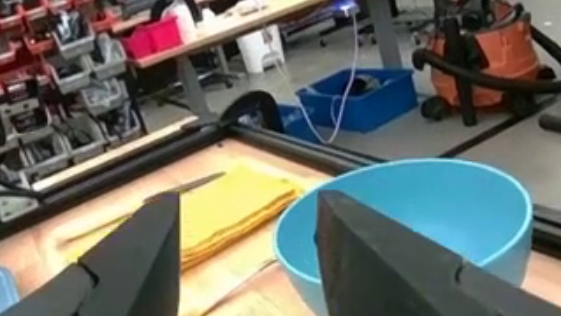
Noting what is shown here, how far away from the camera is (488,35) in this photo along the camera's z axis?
2.338m

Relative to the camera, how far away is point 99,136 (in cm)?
215.8

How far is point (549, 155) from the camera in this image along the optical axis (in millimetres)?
2092

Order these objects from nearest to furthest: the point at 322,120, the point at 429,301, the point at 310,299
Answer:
1. the point at 429,301
2. the point at 310,299
3. the point at 322,120

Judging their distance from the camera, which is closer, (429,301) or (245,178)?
(429,301)

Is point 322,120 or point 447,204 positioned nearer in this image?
point 447,204

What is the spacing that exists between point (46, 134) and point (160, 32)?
23.51 inches

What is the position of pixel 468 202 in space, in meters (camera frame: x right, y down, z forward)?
(0.121, 0.028, 0.402)

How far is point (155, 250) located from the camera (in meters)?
0.078

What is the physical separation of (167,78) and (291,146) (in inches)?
106.46

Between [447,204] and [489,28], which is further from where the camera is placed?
[489,28]

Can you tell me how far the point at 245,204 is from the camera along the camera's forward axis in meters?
0.580

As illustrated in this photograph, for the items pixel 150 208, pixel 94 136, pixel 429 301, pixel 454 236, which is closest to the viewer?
pixel 429 301

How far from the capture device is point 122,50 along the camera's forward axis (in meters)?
2.080

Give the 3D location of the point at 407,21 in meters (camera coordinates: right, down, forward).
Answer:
(0.763, -0.845, 3.624)

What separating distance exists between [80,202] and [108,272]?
681mm

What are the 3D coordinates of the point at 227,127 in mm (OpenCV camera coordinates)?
(-76, -43, 793)

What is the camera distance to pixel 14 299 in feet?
1.659

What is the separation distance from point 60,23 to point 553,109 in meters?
1.899

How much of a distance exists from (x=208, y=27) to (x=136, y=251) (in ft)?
7.590

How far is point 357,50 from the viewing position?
11.451ft

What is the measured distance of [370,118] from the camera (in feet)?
8.681

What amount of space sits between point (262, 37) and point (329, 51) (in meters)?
0.457
